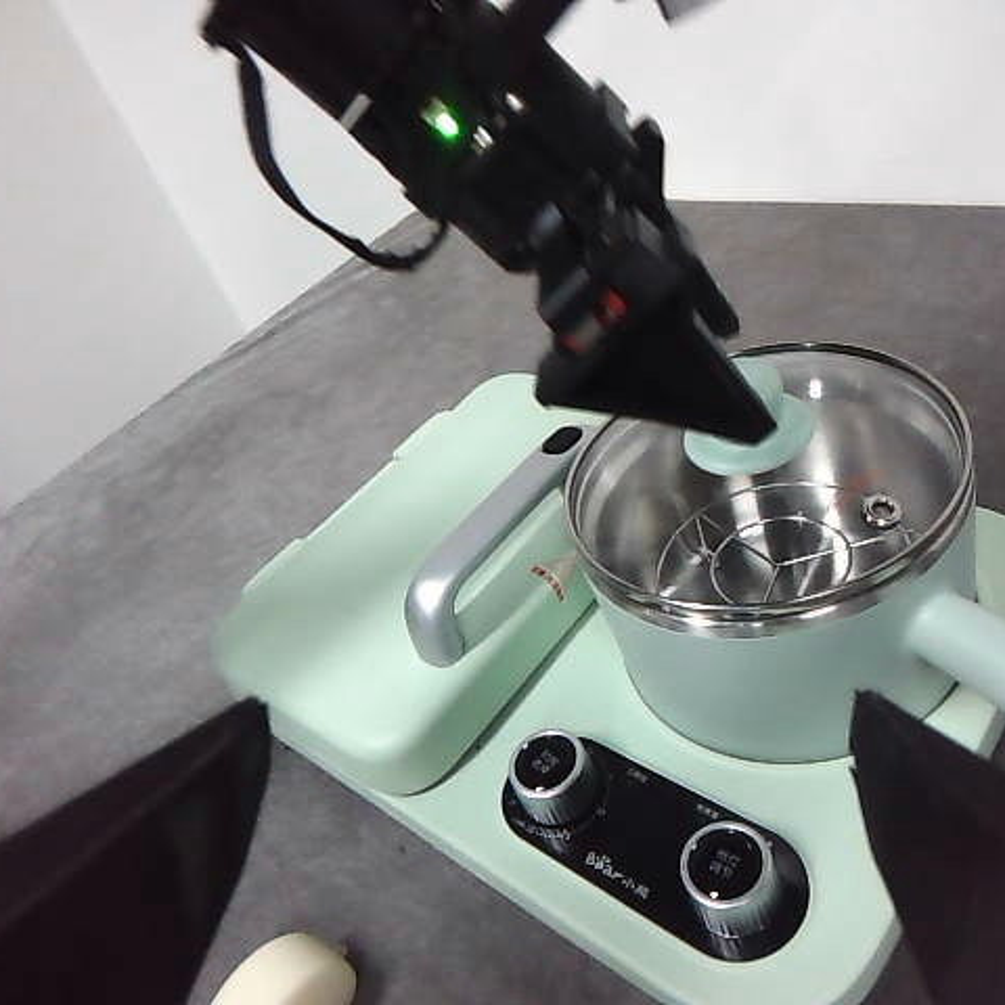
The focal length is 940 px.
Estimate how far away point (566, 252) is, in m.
0.299
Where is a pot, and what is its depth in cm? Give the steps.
Position in the image: (786, 574)
Opposite edges: (789, 760), (821, 347)
Size in the image = sqrt((821 - 789)**2 + (760 - 347)**2) = 414 px
True size ~ 16.8 cm
Depth = focal length * true size / size in the image = 940 * 16.8 / 414 = 38.1 cm
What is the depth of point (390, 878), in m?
0.454
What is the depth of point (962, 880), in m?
0.094
